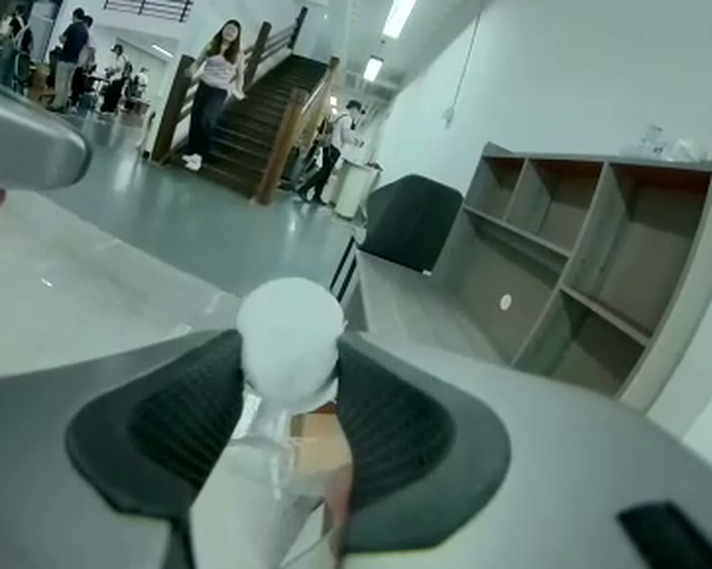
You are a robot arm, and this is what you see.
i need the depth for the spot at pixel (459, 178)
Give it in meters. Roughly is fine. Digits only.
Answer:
1.6
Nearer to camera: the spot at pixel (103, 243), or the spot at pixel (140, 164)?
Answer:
spot at pixel (103, 243)
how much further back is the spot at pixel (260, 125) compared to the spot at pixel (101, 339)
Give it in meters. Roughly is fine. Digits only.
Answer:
2.4
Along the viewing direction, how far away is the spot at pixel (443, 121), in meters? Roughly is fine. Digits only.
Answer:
2.0
